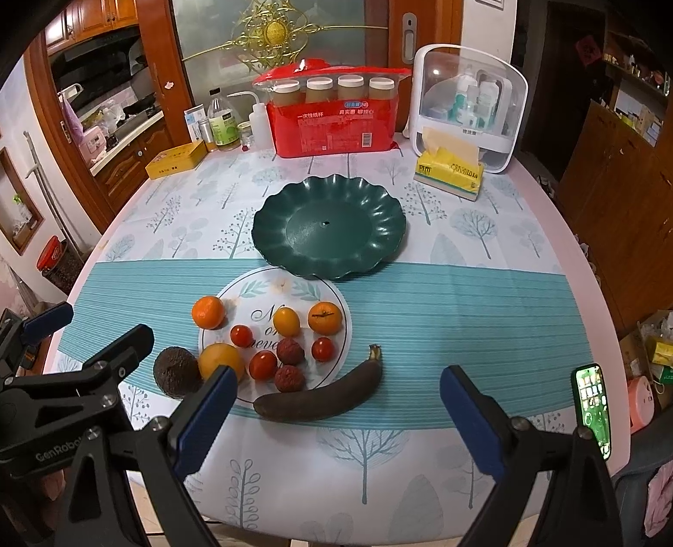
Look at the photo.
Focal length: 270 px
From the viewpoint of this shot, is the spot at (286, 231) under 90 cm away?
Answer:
Yep.
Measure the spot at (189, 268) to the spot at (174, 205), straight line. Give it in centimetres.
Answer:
~23.9 cm
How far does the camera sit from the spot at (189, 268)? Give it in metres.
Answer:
I'd say 0.394 m.
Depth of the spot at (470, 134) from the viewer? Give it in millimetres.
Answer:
Roughly 466 mm from the viewpoint.
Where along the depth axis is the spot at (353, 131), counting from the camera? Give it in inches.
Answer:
I'd say 21.3 in.
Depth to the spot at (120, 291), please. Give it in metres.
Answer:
0.374 m from the camera.
